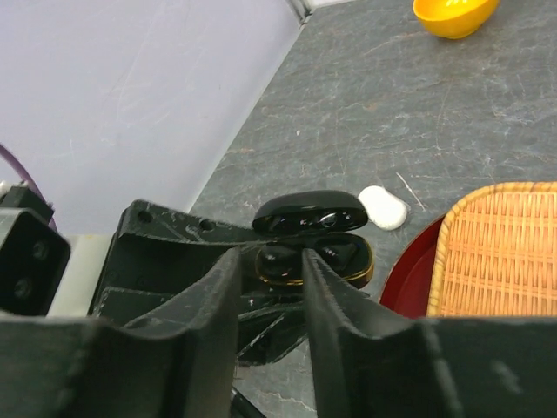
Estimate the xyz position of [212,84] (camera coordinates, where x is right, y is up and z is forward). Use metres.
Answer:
(-0.132, 0.257, 0.698)

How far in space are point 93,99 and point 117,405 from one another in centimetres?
62.7

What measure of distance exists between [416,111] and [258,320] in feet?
1.359

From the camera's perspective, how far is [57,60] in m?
0.505

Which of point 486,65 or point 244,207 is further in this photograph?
point 244,207

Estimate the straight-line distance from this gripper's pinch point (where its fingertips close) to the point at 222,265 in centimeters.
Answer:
3.1

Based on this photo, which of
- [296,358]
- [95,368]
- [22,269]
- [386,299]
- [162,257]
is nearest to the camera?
[95,368]

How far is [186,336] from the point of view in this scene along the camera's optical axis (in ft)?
0.130

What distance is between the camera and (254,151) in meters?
0.622

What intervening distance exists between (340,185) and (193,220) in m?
0.324

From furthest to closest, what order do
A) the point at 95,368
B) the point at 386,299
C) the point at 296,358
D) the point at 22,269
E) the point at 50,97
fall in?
the point at 50,97
the point at 386,299
the point at 22,269
the point at 296,358
the point at 95,368

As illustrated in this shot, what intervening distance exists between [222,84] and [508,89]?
0.513 metres

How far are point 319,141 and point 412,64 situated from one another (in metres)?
0.181

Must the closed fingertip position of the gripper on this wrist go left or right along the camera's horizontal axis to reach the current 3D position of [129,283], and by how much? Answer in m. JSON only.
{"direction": "left", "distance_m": 0.072}

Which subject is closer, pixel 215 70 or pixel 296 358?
pixel 296 358

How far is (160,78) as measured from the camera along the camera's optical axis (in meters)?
0.620

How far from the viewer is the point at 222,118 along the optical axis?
73.3 centimetres

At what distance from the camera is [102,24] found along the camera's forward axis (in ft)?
1.749

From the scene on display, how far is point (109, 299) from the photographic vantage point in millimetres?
153

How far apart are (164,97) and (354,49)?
0.359m

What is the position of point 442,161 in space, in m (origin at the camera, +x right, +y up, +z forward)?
(0.202, 0.059, 0.413)

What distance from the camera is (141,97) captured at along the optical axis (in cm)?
60.3

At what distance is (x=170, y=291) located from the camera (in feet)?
0.575

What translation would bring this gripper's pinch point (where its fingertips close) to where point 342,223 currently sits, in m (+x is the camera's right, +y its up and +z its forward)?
(0.032, 0.015, 0.005)

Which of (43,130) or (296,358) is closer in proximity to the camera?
(296,358)

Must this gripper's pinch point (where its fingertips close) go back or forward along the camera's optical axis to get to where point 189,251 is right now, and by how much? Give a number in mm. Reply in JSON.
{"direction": "forward", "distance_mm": 30}

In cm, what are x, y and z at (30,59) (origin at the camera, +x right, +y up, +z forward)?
(-35.4, 21.5, 48.2)
